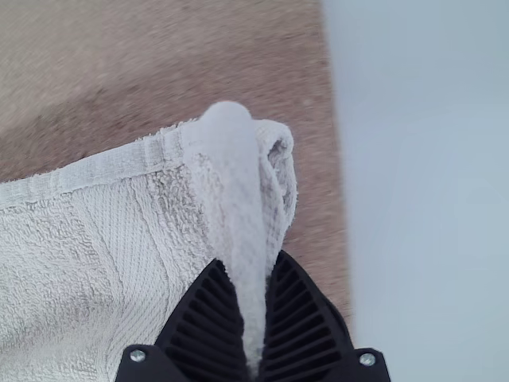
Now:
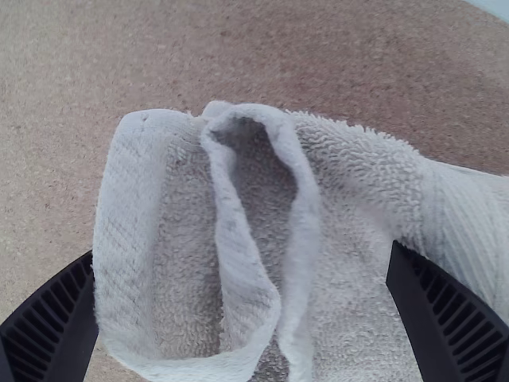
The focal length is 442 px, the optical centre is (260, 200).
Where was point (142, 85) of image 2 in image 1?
out of view
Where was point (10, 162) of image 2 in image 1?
out of view
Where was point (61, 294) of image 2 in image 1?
on the gripper
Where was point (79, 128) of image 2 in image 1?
out of view
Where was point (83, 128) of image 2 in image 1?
out of view
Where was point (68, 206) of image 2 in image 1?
out of view
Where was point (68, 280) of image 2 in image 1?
on the gripper
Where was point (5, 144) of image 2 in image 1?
out of view
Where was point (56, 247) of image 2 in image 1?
out of view
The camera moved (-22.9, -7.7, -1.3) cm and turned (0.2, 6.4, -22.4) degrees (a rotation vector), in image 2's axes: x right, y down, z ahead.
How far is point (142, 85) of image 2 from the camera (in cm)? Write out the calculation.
Match in image 1: out of view, so can't triangulate
Depth ≈ 16.6 cm
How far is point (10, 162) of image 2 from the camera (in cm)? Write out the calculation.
Match in image 1: out of view, so can't triangulate
Depth ≈ 16.5 cm
